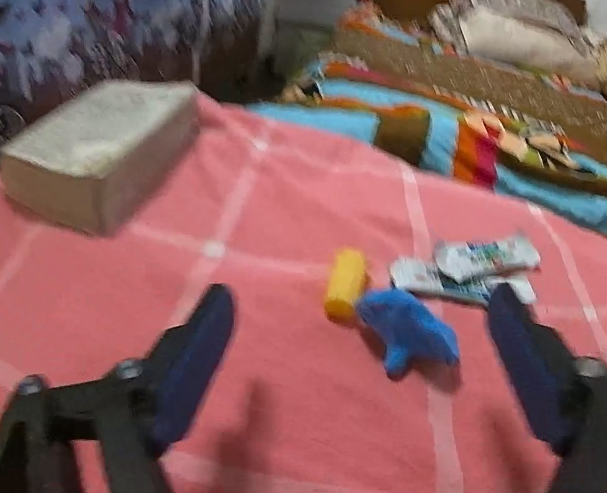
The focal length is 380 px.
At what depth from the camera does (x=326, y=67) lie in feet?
2.726

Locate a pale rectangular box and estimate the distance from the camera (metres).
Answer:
(103, 157), 0.175 metres

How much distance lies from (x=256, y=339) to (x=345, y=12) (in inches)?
77.89

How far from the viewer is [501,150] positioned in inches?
19.54

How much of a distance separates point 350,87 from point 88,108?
60.7 centimetres

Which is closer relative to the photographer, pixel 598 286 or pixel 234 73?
pixel 598 286

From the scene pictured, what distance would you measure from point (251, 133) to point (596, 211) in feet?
1.778

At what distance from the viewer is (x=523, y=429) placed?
0.391 feet

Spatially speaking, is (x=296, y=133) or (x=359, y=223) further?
(x=296, y=133)

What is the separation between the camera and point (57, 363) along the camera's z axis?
0.406ft

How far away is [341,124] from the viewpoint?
488 millimetres

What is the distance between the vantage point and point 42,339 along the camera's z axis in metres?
0.129

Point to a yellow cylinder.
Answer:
[345, 284]

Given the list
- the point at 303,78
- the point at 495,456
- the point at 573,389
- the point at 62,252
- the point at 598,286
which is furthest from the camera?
the point at 303,78

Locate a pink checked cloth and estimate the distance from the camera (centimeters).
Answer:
[301,418], 12.5 centimeters

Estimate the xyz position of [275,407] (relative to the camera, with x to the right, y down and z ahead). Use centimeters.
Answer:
(-1.1, 5.7, 12.7)

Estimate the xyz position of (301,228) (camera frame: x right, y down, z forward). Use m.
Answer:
(-0.001, -0.009, 0.199)

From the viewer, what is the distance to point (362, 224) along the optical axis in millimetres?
207

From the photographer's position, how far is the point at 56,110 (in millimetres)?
570

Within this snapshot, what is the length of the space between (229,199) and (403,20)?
7.301 feet
